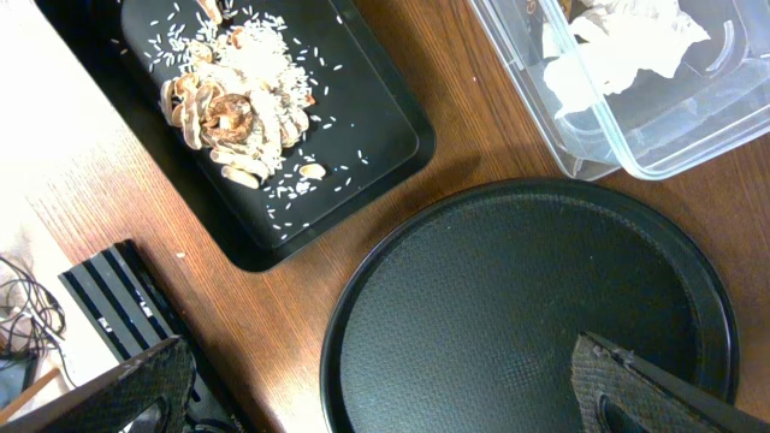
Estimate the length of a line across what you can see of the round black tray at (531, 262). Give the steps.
Actual size ≈ 33.7 cm
Edge pixels: (336, 306), (727, 304)
Apparent size = √((727 − 336)² + (306 − 304)²) = 391 px
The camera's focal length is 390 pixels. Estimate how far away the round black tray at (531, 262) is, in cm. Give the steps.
Distance from the camera = focal length × actual size ÷ apparent size = 390 × 33.7 ÷ 391 = 33.6 cm
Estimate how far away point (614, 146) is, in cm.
22.7
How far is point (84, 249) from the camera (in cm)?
34.6
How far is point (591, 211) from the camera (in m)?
0.33
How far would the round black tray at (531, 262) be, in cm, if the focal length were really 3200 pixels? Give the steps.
Distance from the camera = focal length × actual size ÷ apparent size = 3200 × 33.7 ÷ 391 = 275.8 cm
